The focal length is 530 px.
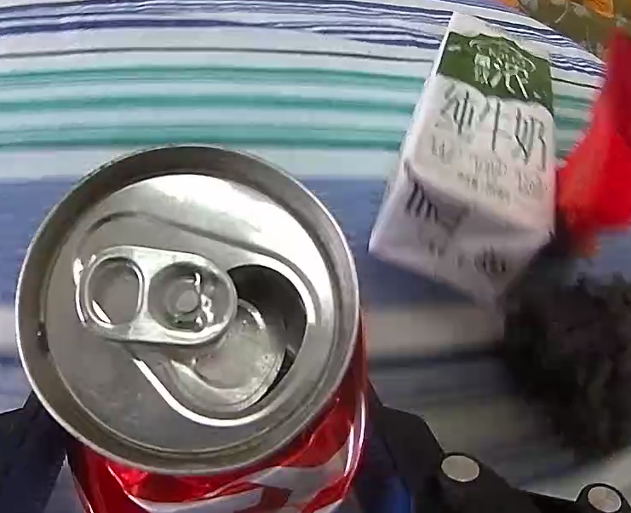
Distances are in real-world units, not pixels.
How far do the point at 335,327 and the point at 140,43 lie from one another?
0.597 feet

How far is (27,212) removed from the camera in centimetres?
14.7

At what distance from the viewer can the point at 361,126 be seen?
0.204m

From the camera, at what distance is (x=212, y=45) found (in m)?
0.216

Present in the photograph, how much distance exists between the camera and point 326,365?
82 mm

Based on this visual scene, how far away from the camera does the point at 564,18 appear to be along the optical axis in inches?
14.91

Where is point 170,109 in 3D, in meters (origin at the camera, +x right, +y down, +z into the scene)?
(-0.054, -0.056, 0.187)

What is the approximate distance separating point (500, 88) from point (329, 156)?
0.068 metres

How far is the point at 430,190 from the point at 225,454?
0.309ft

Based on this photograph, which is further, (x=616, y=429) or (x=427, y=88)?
(x=427, y=88)

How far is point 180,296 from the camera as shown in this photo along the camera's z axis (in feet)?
0.262

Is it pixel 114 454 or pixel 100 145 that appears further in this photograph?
pixel 100 145

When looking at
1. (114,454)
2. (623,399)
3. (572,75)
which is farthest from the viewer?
(572,75)

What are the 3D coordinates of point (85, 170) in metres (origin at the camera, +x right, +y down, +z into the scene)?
(-0.076, -0.029, 0.161)

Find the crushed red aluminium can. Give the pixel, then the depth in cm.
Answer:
(198, 354), 7.9 cm

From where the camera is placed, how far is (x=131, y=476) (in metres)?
0.078

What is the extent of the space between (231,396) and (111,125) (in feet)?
0.441

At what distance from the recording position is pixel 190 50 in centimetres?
21.2
